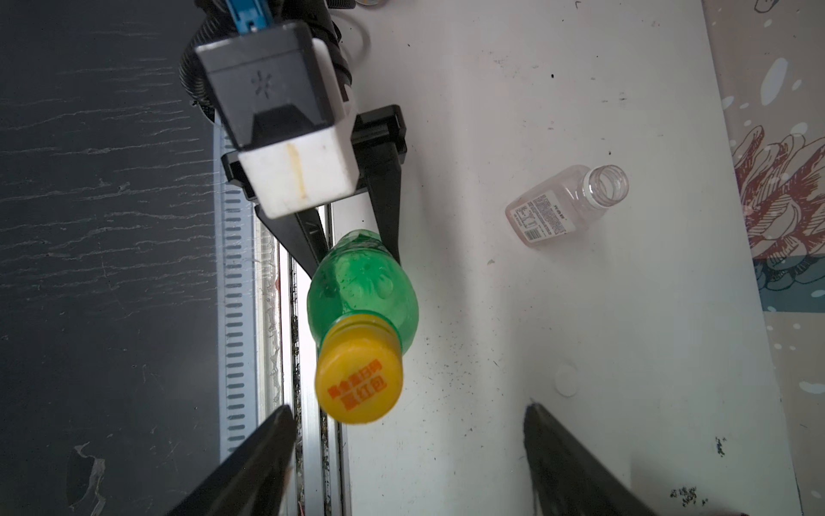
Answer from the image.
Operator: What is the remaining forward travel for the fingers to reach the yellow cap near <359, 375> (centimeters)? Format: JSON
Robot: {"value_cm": 0.5}
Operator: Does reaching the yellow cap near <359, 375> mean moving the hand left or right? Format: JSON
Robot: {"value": "left"}
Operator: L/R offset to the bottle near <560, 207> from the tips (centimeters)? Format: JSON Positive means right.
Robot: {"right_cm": 16.5}
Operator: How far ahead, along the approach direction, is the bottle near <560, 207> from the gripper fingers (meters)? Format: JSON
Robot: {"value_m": 0.250}
